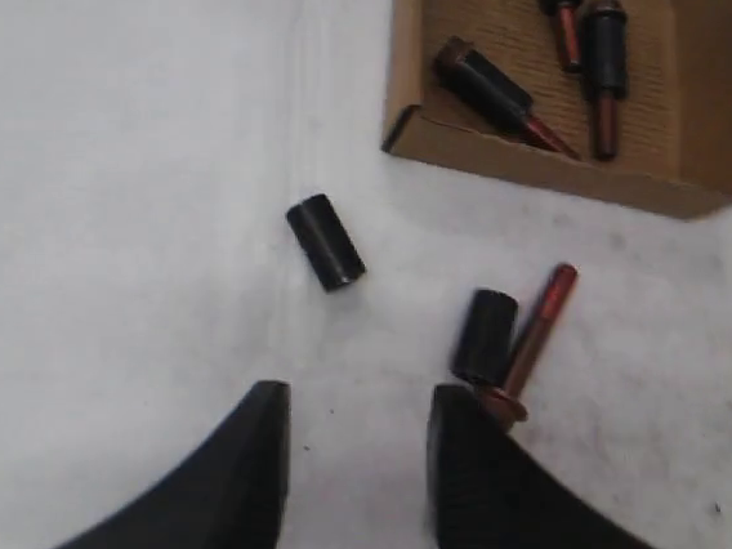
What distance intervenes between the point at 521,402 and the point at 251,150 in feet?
0.481

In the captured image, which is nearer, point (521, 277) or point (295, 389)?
point (295, 389)

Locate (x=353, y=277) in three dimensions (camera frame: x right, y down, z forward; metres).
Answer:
(-0.005, 0.001, 0.235)

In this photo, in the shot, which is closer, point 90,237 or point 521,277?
point 90,237

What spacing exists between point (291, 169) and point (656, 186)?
0.147 m

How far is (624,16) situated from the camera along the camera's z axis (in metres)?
0.295

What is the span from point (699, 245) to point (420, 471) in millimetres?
167

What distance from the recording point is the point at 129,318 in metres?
0.225

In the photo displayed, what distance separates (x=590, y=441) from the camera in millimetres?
259

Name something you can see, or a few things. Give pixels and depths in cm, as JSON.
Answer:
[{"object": "loose sleeve", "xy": [325, 242], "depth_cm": 23.6}]

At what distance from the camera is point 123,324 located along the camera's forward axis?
224 mm

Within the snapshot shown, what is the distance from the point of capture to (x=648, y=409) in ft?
0.883

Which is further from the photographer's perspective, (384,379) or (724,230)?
(724,230)

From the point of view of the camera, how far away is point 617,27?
0.963 feet

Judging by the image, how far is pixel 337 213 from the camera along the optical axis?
255 mm

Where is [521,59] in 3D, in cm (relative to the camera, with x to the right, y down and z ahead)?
(7.2, -9.9, 29.4)

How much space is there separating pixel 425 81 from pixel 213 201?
0.352 feet

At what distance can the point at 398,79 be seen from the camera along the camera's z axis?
0.256 meters
